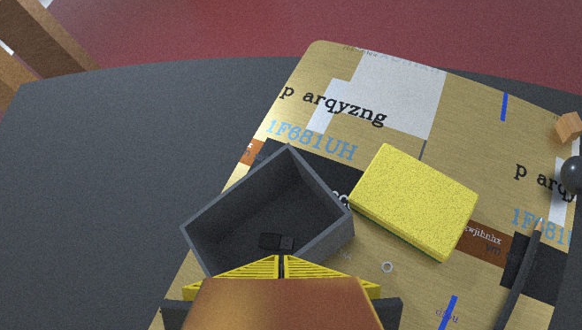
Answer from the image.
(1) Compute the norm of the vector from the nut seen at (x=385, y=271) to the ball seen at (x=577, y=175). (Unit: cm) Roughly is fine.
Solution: 21
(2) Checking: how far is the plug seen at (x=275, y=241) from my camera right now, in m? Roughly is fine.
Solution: 0.29
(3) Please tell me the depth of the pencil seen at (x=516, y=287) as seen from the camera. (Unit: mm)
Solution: 218
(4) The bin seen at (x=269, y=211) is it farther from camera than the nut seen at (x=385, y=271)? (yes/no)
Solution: Yes
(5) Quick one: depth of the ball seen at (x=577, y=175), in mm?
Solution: 220
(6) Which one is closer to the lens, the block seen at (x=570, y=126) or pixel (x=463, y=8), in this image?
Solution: block seen at (x=570, y=126)
